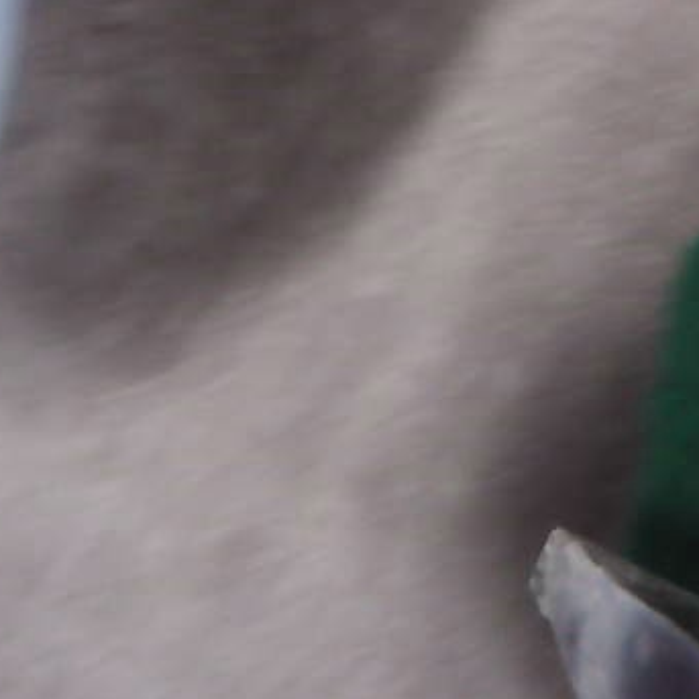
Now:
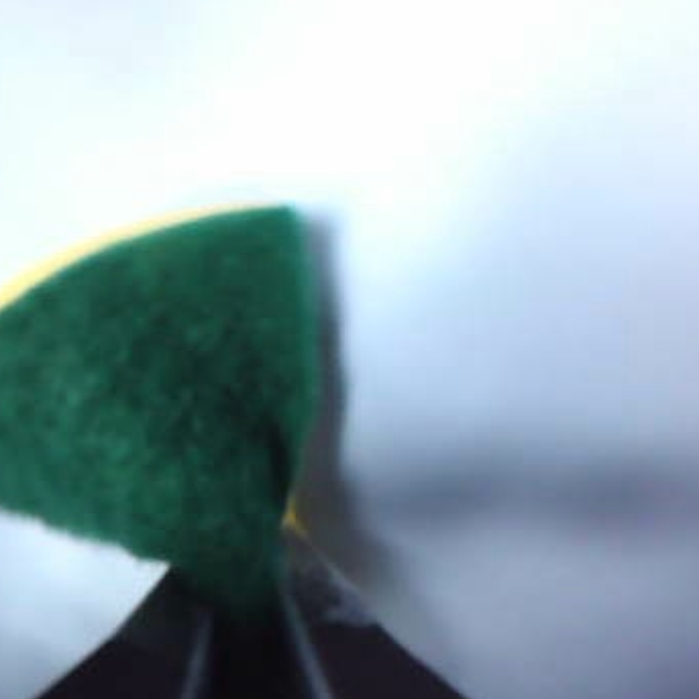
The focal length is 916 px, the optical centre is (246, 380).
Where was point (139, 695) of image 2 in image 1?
on the gripper
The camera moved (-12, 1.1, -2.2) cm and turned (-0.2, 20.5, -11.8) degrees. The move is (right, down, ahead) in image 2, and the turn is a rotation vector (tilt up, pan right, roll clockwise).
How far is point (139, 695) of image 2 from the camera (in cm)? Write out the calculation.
Same point in image 1: it moves with the camera, so can't triangulate
Depth ≈ 8.6 cm
